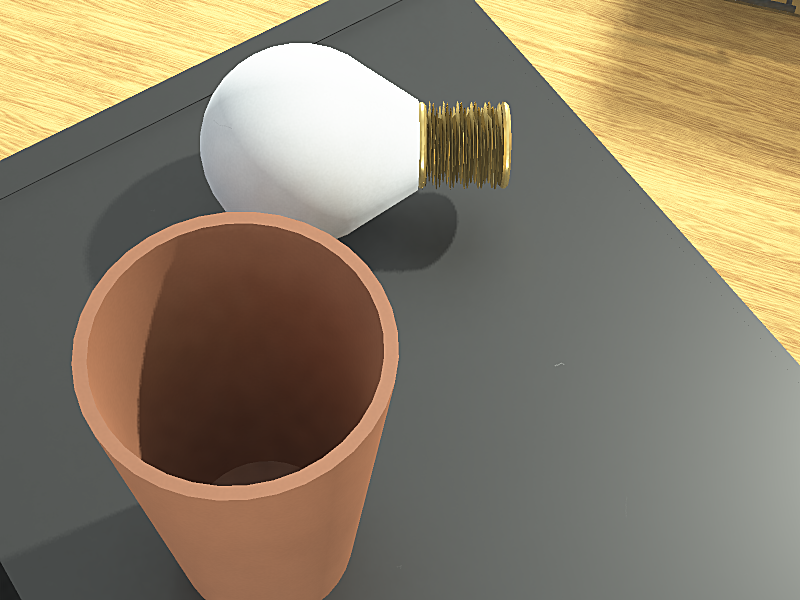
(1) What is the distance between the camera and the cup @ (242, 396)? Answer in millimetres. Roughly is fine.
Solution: 369mm
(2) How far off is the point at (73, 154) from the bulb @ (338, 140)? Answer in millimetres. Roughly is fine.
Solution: 102mm
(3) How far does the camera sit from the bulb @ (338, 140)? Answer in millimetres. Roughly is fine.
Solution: 394mm
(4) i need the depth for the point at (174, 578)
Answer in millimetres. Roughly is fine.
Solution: 385mm
